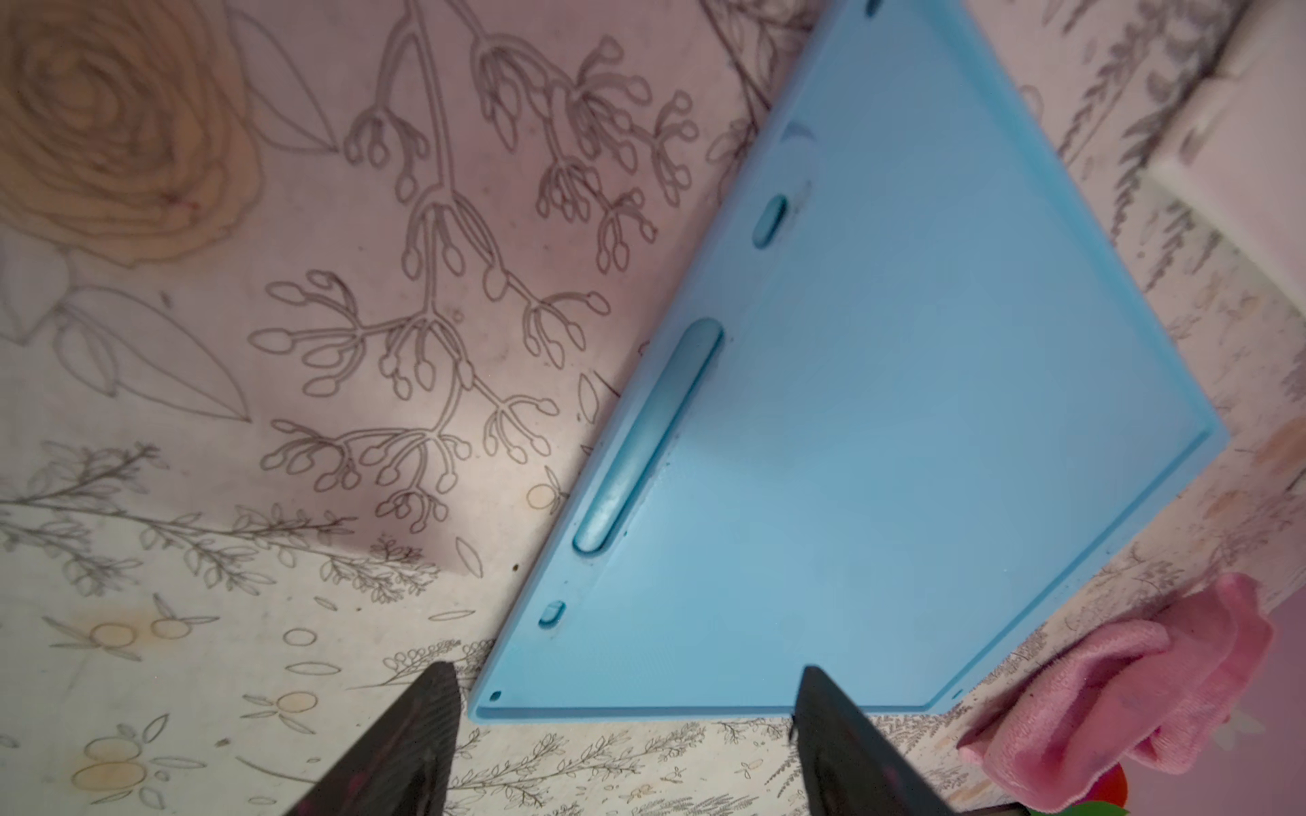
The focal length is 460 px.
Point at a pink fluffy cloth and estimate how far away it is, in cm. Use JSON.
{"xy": [1136, 695], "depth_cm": 29.7}
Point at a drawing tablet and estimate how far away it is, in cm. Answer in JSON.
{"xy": [913, 415], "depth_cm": 13.5}
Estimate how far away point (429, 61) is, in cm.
6.6
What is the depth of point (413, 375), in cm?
8.6
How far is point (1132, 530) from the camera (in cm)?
22.8
